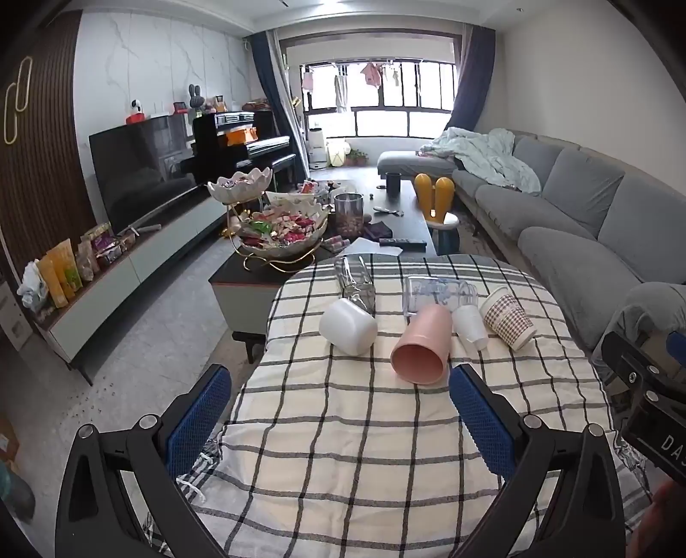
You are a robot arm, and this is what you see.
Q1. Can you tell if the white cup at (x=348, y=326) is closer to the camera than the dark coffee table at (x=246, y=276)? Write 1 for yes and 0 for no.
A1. 1

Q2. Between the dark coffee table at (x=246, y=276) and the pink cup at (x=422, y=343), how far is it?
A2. 592 mm.

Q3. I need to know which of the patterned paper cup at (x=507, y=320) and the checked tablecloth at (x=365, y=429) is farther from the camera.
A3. The patterned paper cup.

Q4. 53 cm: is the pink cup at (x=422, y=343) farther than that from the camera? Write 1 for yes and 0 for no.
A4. 0

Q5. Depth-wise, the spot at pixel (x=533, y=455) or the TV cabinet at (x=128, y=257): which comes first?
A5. The spot at pixel (x=533, y=455).

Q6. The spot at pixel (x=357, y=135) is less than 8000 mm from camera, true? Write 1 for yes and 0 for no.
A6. 1

